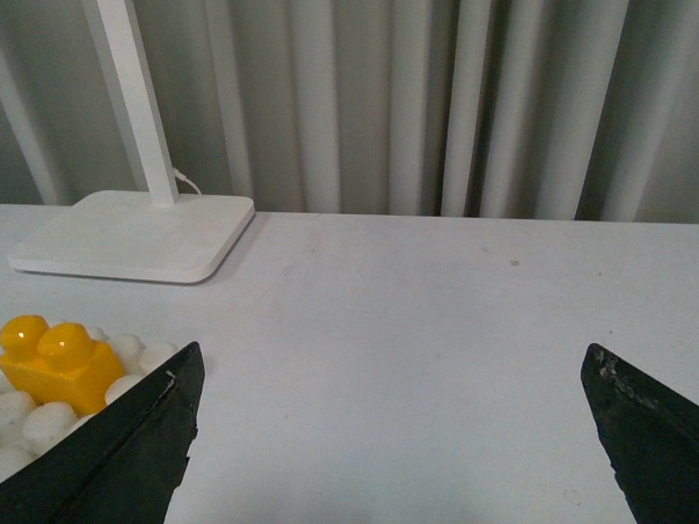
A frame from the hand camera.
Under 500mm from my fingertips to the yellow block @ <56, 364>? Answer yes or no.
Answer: yes
